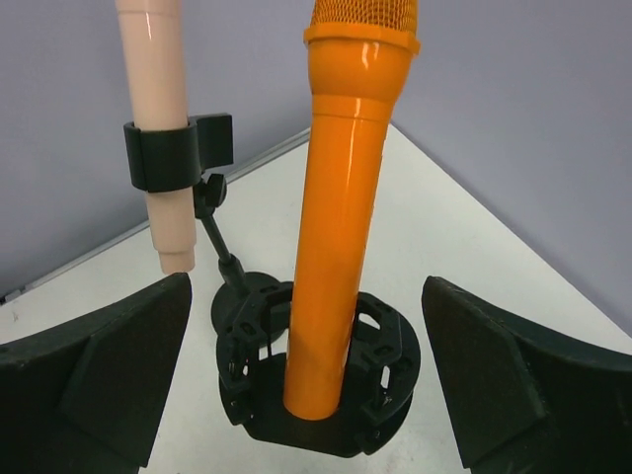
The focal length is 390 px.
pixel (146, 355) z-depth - 4 in.
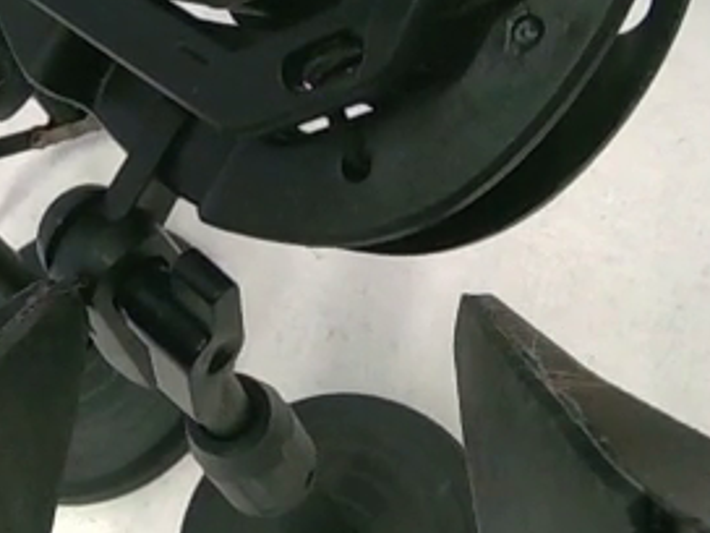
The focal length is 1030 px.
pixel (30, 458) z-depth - 5 in.
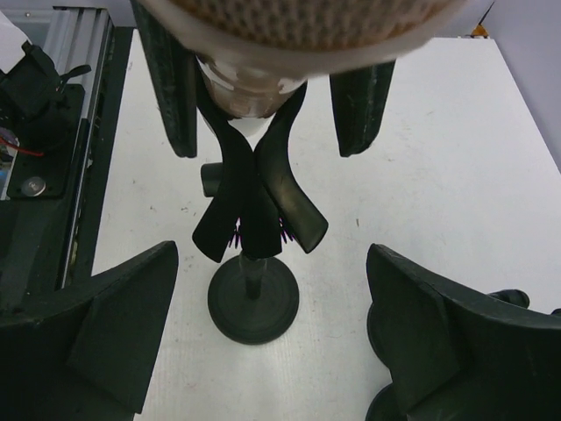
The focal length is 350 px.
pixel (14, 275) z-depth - 16 in.
